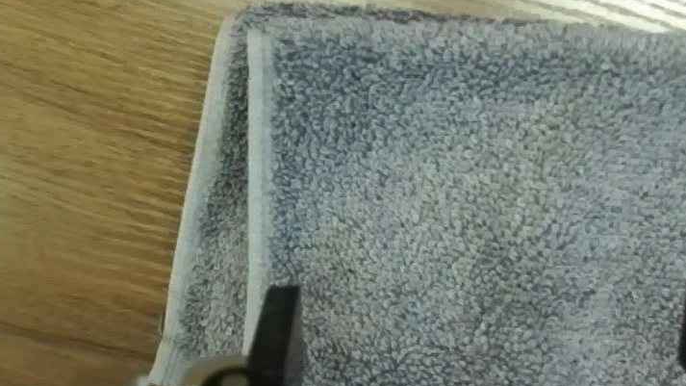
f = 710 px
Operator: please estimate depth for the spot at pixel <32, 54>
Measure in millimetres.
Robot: 244
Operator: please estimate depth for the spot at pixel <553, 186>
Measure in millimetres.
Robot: 221
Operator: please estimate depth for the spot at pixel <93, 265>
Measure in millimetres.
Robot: 244
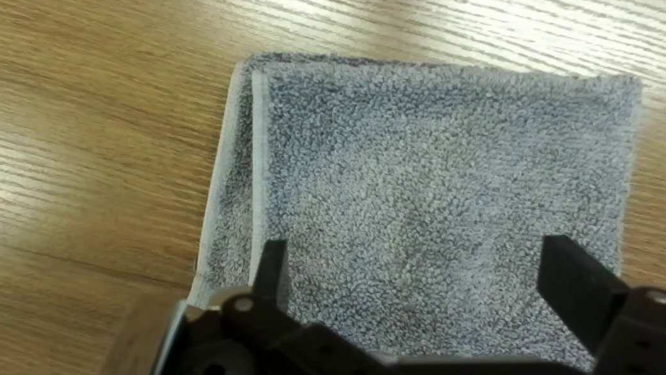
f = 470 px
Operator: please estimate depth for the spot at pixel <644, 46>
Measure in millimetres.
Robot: 219
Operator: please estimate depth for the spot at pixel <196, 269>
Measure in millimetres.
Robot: 240
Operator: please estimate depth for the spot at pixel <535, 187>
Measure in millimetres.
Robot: 224
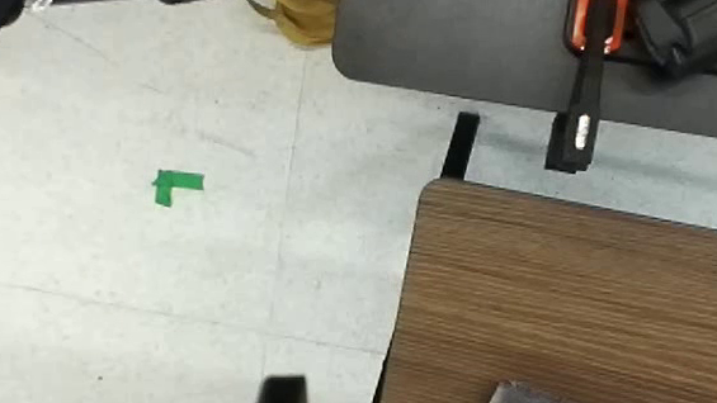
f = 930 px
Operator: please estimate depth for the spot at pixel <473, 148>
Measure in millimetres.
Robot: 1419
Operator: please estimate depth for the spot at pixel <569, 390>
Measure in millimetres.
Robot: 623
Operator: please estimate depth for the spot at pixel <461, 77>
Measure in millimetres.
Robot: 617
